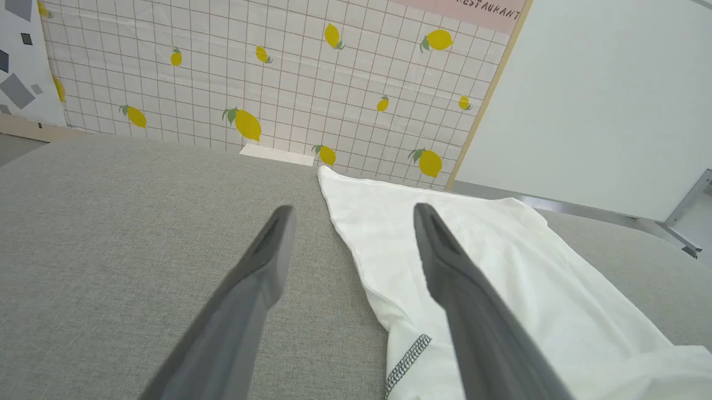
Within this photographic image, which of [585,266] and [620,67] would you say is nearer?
[585,266]

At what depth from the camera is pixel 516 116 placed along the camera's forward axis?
1.085 meters

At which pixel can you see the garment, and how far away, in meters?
(556, 302), 0.315 meters

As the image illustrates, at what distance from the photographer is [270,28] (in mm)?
769

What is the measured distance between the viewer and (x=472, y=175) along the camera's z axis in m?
1.212

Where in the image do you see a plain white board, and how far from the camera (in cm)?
(617, 91), 104.3 cm

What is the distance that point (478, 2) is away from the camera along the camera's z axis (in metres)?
0.757

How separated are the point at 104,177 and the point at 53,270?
5.62 inches

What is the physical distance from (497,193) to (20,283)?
1361mm

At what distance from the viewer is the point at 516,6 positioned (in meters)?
0.765

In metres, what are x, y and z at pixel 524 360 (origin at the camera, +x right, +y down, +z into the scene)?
(0.032, 0.031, 0.058)

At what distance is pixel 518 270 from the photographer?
34.1cm

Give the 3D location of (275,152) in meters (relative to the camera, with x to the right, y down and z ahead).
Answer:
(-0.254, -0.153, 0.945)

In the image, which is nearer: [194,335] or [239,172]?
[194,335]

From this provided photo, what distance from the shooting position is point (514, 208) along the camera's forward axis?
1.535 ft

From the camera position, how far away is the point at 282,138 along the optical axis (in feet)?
3.084

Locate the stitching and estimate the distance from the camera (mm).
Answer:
(406, 364), 214 mm

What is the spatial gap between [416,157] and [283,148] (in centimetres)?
43.2

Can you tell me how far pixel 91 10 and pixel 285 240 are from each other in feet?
3.456

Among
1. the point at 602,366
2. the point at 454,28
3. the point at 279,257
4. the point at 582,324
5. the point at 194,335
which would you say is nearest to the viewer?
the point at 194,335
